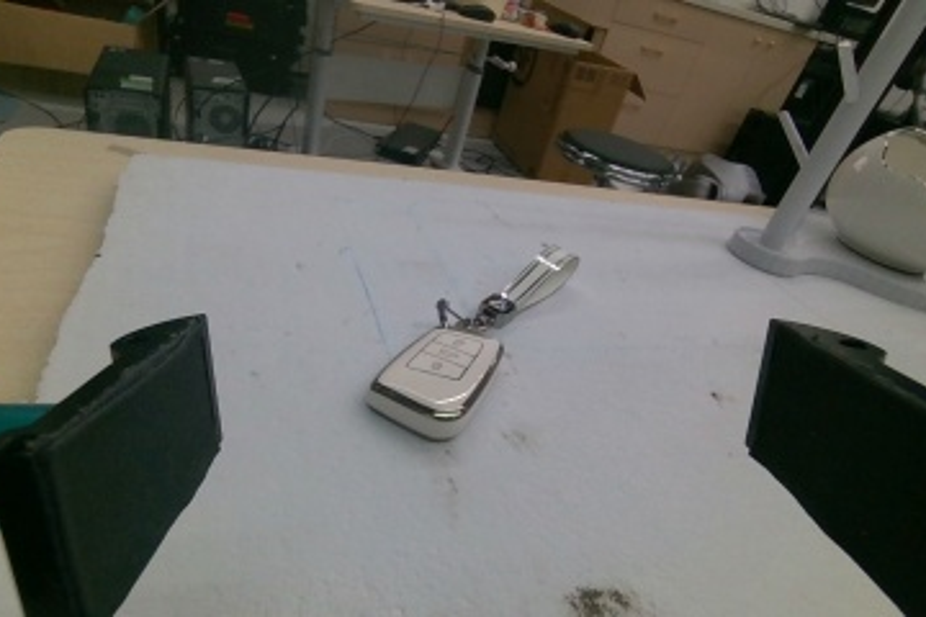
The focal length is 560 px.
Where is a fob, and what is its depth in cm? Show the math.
Pixel: (425, 392)
Edges: (399, 355), (478, 398)
Size in the image = sqrt((478 - 399)^2 + (398 - 355)^2) = 90 px
Physical size ≈ 3.8 cm
Depth = focal length * physical size / size in the image = 560 * 3.8 / 90 = 23.6 cm
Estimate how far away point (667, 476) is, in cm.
23.5
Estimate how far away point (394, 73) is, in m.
2.451
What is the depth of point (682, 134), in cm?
295.4
